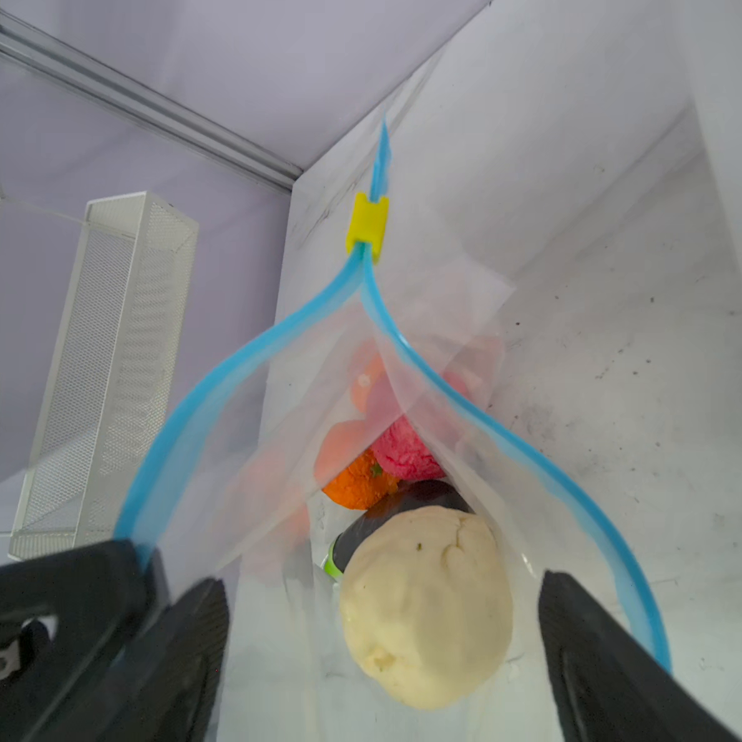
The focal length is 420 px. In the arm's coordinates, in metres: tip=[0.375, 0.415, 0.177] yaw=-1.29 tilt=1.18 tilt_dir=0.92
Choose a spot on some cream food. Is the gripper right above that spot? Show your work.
Cream food: pixel (427, 602)
Spot straight below the gripper: (670, 562)
Gap right in the picture: about -0.049 m
Gap up in the picture: about -0.012 m
Picture right, in the arm's axes = (cos(yaw), sin(yaw)) = (cos(-1.29), sin(-1.29)) = (0.277, -0.961)
Picture up, in the arm's axes = (-sin(yaw), cos(yaw)) = (0.961, 0.277)
Move = gap right * picture right + gap up * picture up = -0.049 * (0.277, -0.961) + (-0.012) * (0.961, 0.277) = (-0.025, 0.044) m
Goal = tip + move = (0.375, 0.415) + (-0.025, 0.044) = (0.350, 0.459) m
Length of the move = sqrt((-0.025)^2 + 0.044^2) = 0.051 m
Lined up (within 0.02 m)? 0.051 >= 0.02, so no
